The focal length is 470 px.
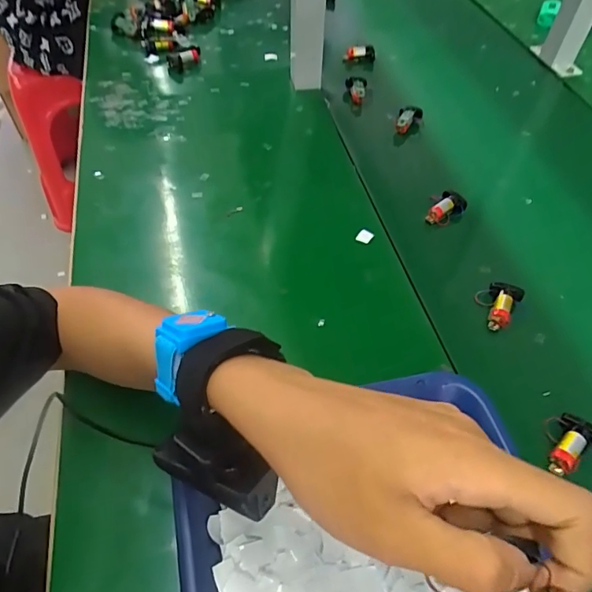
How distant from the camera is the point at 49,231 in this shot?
5.077 ft

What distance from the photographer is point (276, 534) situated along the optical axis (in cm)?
32.2

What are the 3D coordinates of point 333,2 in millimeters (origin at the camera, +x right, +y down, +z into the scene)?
(75, -586, 933)

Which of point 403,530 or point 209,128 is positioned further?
point 209,128

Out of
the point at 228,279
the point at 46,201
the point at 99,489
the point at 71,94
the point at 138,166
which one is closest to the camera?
the point at 99,489

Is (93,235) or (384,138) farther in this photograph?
(384,138)

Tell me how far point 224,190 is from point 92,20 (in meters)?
0.500

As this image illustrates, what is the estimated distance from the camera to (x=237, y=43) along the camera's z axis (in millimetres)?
784

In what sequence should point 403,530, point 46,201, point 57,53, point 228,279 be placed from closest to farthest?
1. point 403,530
2. point 228,279
3. point 57,53
4. point 46,201

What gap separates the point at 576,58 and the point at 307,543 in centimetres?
87.3

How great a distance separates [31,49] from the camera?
42.65 inches

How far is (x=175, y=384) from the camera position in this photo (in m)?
0.242

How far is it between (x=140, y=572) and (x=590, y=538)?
28.1 cm

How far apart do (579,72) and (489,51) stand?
150 millimetres

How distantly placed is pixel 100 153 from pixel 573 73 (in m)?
0.756

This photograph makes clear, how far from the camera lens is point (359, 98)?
710 mm

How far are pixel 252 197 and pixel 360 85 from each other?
0.291 m

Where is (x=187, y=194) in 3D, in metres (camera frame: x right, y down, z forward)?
(-0.127, -0.119, 0.547)

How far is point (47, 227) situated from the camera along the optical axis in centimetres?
154.5

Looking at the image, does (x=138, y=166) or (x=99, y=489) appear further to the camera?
(x=138, y=166)

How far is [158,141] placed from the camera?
0.609 meters

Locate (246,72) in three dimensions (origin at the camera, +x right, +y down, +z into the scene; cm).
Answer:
(-7.9, -35.7, 74.7)

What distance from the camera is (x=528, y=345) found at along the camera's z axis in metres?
0.464
